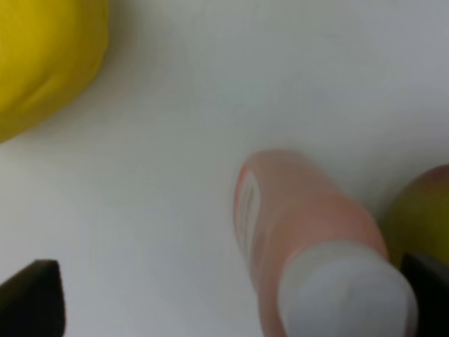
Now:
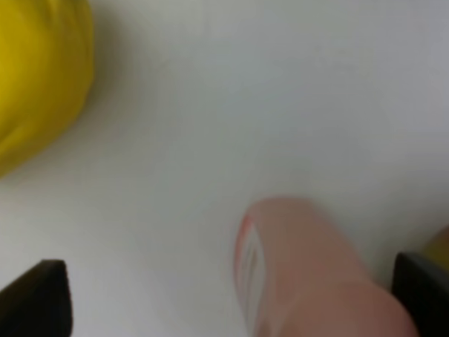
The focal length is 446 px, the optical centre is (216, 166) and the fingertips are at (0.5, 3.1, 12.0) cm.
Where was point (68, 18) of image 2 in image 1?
out of view
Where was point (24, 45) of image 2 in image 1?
[56, 8]
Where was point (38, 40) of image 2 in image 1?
[66, 4]
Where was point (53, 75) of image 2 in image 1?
[78, 34]
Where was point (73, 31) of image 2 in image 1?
out of view
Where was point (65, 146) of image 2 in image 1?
[80, 106]
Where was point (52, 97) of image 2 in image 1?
[76, 54]
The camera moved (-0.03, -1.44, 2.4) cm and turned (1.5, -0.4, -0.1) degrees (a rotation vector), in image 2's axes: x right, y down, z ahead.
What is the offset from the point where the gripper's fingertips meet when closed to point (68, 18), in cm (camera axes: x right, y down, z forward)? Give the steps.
Same point in image 1: out of view, so can't triangulate
Estimated depth ≈ 12.1 cm
Right of the camera = (x - centre x) × depth / focal length = (68 - 216) × 12.1 / 446 = -4.0 cm
Down from the camera = (y - centre y) × depth / focal length = (18 - 166) × 12.1 / 446 = -4.0 cm
Offset = (right, down, depth) - fingertips = (-4.0, -4.0, 12.1) - (0.5, 3.1, 12.0) = (-4.5, -7.1, 0.1) cm
Between the fingers? no
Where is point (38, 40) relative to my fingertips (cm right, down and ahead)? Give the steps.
Same point in image 1: (66, 4)
Lens distortion: small
Corrected for the turn = (66, 4) rotated by (-1.5, 0.4, 0.1) degrees = (71, 17)
Parallax in x = 71 - 38 = 33 px
Pixels from centre = 71 - 216 = -145 px
Depth = (focal length × move right - pixels from centre × move ahead) / parallax = (446 × (-0.03) - (-145) × 2.4) / 33 = (-13.38 - (-348)) / 33 = 334.62 / 33 = 10.1 cm
Right of the camera = (x - centre x) × depth / focal length = (38 - 216) × 10.1 / 446 = -4.0 cm
Down from the camera = (y - centre y) × depth / focal length = (40 - 166) × 10.1 / 446 = -2.9 cm
Offset = (right, down, depth) - fingertips = (-4.0, -2.9, 10.1) - (0.5, 3.1, 12.0) = (-4.5, -6.0, -1.9) cm
Between the fingers? no
